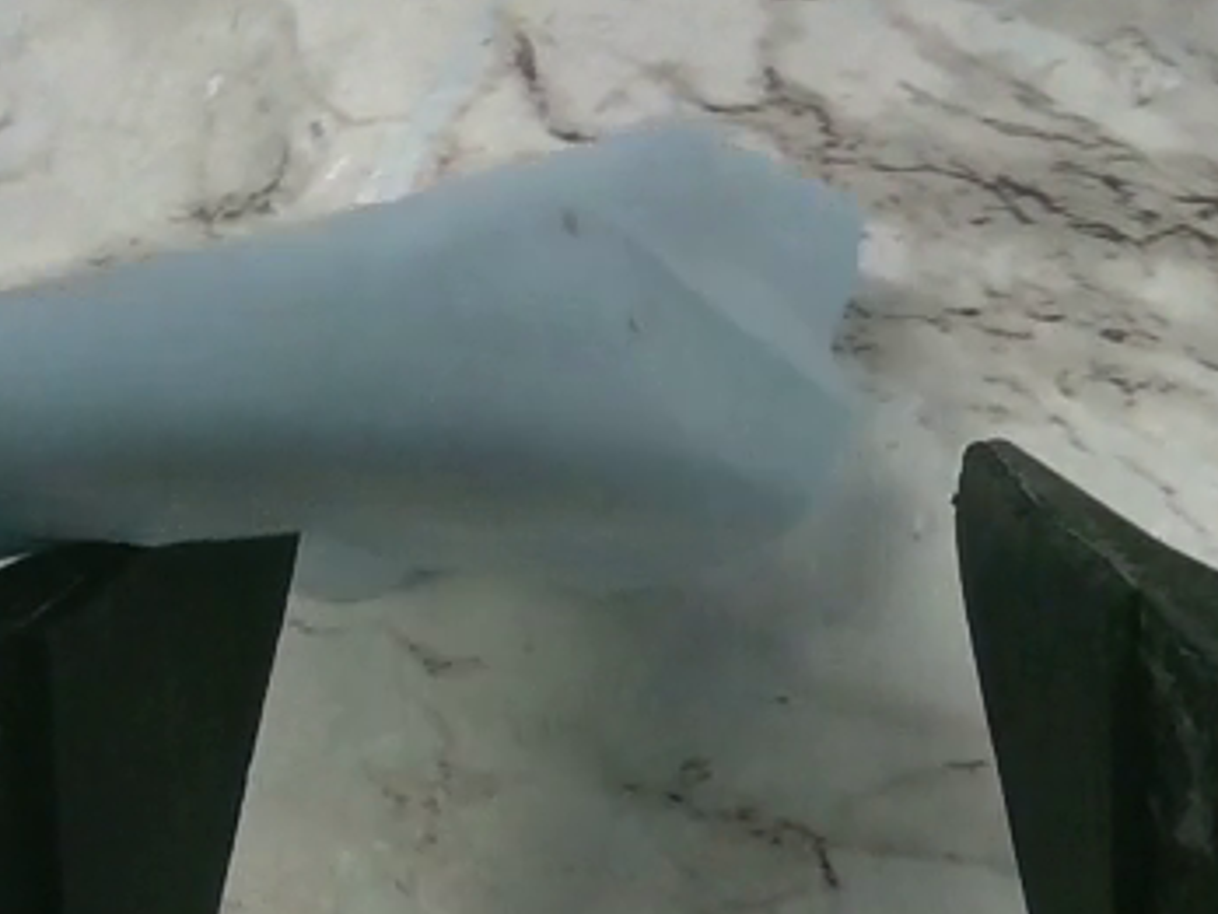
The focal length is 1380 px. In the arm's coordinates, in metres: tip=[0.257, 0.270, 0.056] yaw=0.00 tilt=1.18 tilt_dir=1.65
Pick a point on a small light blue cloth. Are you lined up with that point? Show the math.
Small light blue cloth: pixel (558, 362)
Going straight down, the gripper lands at: (618, 480)
Offset right in the image ≈ 0.001 m
Offset up in the image ≈ 0.006 m
Image right, in the arm's axes = (cos(yaw), sin(yaw)) = (cos(0.00), sin(0.00)) = (1.000, 0.000)
Image up, in the arm's axes = (-sin(yaw), cos(yaw)) = (0.000, 1.000)
Move = offset right × image right + offset up × image up = 0.001 × (1.000, 0.000) + 0.006 × (0.000, 1.000) = (0.001, 0.006) m
Goal = tip + move = (0.257, 0.270) + (0.001, 0.006) = (0.258, 0.276) m
Distance to move = √(0.001² + 0.006²) = 0.006 m
Lined up (within 0.02 m)? 0.006 < 0.02, so yes
